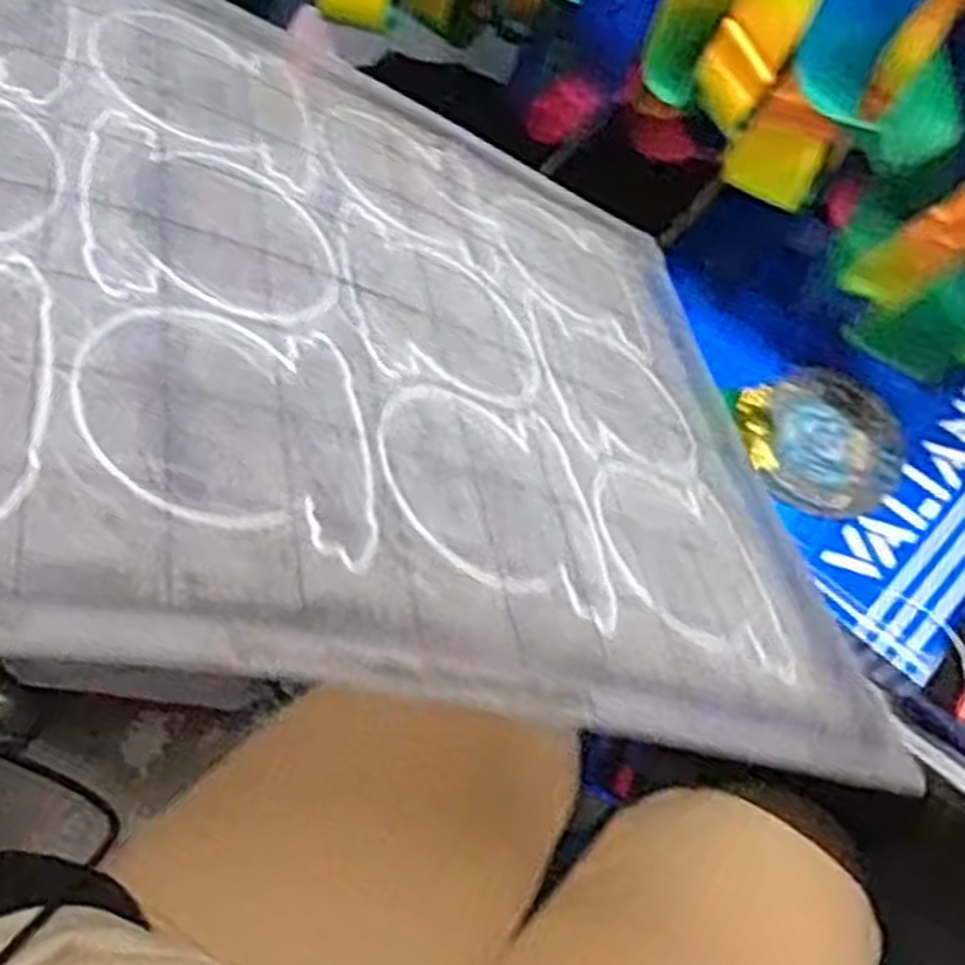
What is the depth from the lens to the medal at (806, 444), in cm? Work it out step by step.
Opposite edges: (739, 435), (903, 435)
True span across the view ≈ 7.1 cm
Span in the image = 903 − 739 = 164 px
Focal length ≈ 1060 px
Depth = focal length × true span / span in the image = 1060 × 7.1 / 164 = 45.9 cm
